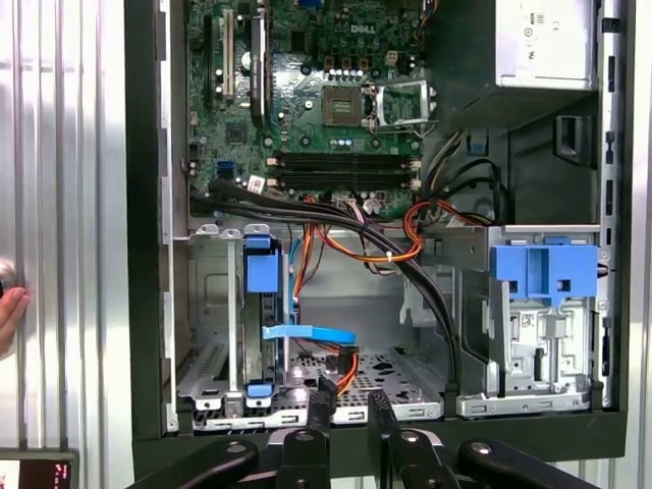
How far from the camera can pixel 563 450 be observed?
29.9 centimetres

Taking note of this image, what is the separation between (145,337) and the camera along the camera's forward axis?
0.855 ft

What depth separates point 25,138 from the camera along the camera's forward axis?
0.410m

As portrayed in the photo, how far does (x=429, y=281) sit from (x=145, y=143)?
24.0 cm

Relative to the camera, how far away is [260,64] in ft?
1.141

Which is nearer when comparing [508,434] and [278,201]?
[508,434]

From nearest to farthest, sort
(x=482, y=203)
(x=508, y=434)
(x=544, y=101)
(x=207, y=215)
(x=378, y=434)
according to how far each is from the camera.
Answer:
(x=378, y=434), (x=508, y=434), (x=544, y=101), (x=207, y=215), (x=482, y=203)

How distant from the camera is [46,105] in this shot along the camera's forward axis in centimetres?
41.1

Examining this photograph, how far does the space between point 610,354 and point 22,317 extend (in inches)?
21.52

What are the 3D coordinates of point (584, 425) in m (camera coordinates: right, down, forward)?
(0.194, 0.132, 0.299)

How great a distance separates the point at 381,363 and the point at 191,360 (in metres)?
0.193

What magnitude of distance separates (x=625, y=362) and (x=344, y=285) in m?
0.258

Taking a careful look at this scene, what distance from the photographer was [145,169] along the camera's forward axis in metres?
0.257

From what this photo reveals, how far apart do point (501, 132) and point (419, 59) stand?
4.74 inches

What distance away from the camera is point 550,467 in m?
0.098

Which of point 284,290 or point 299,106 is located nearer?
point 284,290

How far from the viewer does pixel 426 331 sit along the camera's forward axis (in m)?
0.431

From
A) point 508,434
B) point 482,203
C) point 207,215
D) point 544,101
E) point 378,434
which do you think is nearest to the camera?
point 378,434

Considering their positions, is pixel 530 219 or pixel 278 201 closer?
pixel 278 201

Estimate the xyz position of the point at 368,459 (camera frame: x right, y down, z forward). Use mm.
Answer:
(29, 148, 281)

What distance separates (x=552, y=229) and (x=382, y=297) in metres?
0.204

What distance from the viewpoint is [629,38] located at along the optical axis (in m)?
0.294

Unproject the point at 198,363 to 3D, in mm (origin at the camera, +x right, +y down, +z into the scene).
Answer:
(-113, 101, 354)
